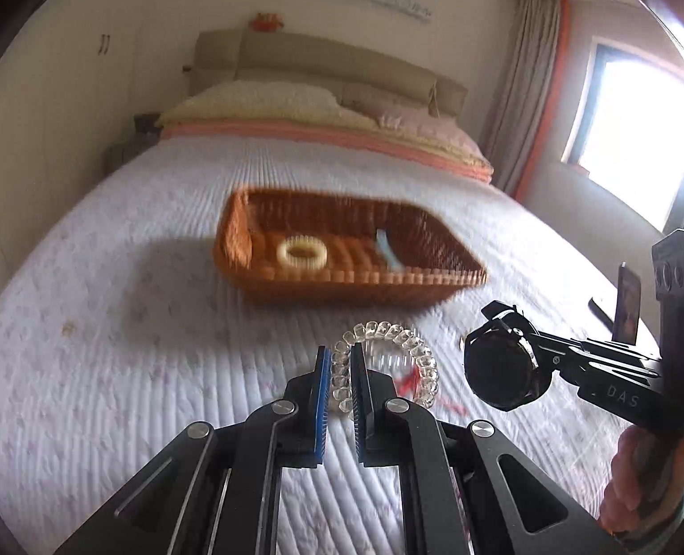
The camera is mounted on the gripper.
hey which is further back, the spot at pixel (252,175) or the spot at pixel (539,173) The spot at pixel (539,173)
hey which is further back, the spot at pixel (343,202) or the spot at pixel (348,330) The spot at pixel (343,202)
hey which is further back, the spot at pixel (191,87) or the spot at pixel (378,228) The spot at pixel (191,87)
The spot at pixel (465,174) is how far from the camera? Approx. 135.2 centimeters
